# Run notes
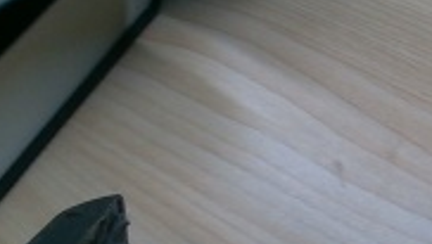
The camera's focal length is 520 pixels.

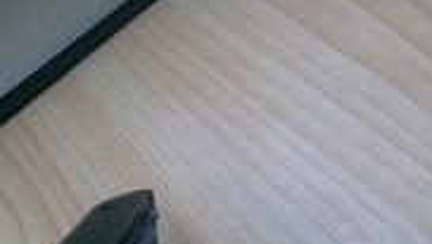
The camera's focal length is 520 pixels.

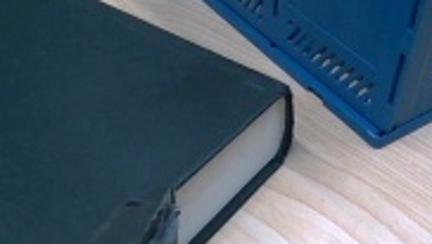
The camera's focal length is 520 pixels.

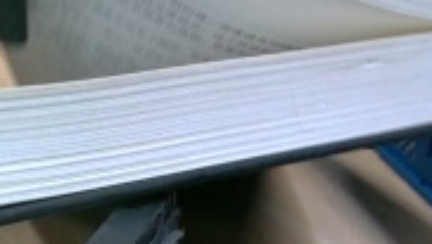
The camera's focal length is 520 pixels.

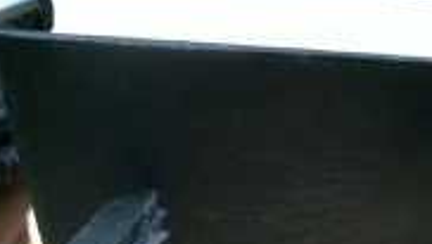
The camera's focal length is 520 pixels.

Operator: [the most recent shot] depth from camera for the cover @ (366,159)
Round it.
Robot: 11 centimetres.
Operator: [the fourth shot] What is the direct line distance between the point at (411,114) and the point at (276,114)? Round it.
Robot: 3 centimetres.
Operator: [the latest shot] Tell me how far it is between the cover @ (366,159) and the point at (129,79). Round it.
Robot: 5 centimetres.
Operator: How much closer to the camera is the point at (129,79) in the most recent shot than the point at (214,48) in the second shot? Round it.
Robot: 5 centimetres.
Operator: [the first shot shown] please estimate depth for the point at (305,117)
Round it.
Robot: 18 centimetres.
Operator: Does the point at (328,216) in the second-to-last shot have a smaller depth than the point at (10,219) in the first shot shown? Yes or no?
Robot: No.
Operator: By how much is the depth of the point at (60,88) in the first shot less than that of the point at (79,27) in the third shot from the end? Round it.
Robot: 4 centimetres.
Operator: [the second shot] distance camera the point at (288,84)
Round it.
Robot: 14 centimetres.
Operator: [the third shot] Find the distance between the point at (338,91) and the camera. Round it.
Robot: 24 centimetres.
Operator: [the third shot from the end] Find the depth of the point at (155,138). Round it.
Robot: 18 centimetres.
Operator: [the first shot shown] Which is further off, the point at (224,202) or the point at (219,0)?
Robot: The point at (219,0).
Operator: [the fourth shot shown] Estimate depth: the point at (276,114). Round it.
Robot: 12 centimetres.
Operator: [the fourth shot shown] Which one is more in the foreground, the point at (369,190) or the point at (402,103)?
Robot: The point at (402,103).
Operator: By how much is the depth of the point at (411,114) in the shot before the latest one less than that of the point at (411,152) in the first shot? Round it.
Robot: 3 centimetres.
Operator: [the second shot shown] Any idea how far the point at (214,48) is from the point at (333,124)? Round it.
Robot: 4 centimetres.
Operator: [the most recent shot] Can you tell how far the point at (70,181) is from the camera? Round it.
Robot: 9 centimetres.
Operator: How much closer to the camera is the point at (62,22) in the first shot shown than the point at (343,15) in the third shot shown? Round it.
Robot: 4 centimetres.
